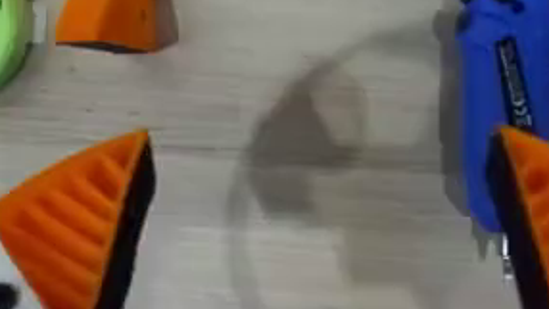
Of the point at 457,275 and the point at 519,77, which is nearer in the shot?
the point at 519,77

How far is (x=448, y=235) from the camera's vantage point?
381 mm

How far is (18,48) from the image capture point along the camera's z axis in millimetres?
386

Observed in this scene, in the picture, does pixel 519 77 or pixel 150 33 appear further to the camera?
pixel 150 33

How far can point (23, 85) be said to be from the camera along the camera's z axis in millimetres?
401

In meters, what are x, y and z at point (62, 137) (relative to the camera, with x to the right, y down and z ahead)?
(-0.118, -0.010, 0.401)

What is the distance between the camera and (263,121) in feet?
1.269

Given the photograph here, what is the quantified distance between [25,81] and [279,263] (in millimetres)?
175

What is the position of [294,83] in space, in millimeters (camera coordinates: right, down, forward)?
(11, -39, 383)

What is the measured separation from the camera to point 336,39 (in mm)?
378

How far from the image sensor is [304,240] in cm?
39.1

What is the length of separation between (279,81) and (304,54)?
0.020 metres

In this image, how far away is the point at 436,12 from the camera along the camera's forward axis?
37.1cm

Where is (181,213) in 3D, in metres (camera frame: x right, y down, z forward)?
(-0.051, 0.033, 0.397)

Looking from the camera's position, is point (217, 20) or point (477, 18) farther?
point (217, 20)

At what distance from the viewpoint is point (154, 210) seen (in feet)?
1.307

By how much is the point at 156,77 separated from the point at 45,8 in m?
0.074

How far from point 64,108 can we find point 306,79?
0.137 m

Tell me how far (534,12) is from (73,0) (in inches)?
8.45

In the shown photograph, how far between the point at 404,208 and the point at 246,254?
3.57 inches

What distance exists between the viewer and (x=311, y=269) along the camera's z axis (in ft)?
1.285
